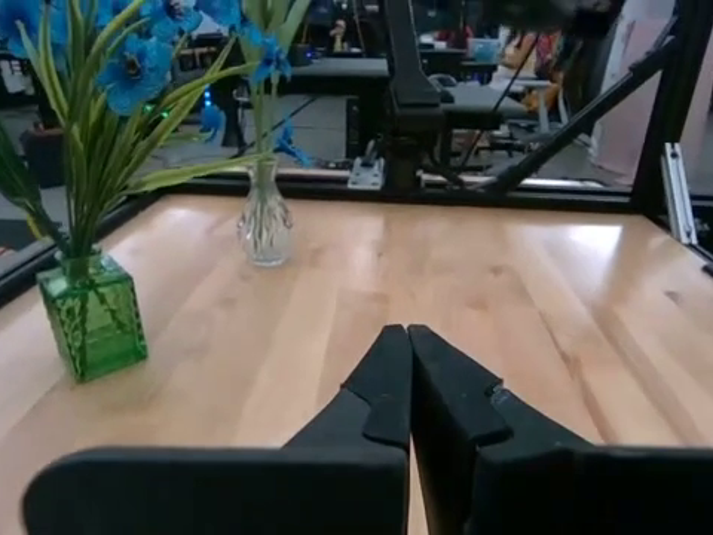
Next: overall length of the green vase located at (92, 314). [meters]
About 0.089 meters.
